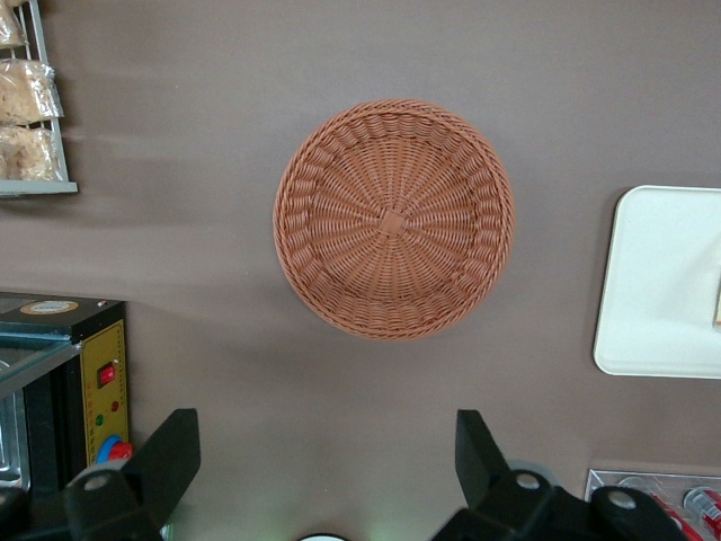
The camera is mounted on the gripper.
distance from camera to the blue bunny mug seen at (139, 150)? I can't see the blue bunny mug here.
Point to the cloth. I can't tell, because I don't see any cloth.
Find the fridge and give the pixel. This photo doesn't show any fridge.
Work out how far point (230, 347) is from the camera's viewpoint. About 62.3 centimetres
